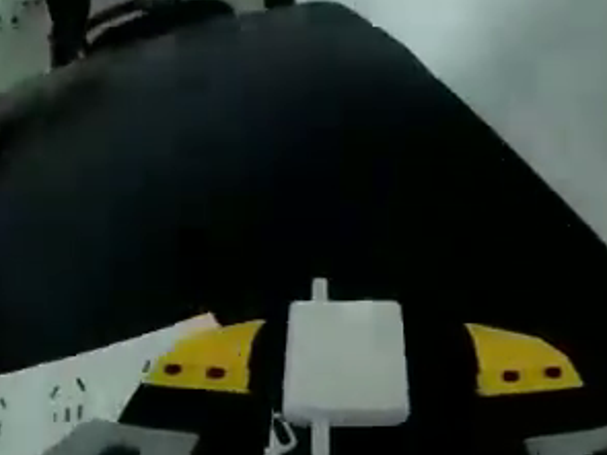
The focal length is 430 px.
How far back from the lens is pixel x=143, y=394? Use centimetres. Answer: 8.1 centimetres.
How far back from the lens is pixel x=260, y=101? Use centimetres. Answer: 31.1 centimetres.
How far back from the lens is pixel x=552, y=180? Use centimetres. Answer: 21.6 centimetres.
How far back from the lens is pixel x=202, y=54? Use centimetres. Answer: 37.2 centimetres.
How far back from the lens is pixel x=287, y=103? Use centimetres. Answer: 30.6 centimetres.
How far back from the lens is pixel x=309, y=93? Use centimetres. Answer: 31.3 centimetres.
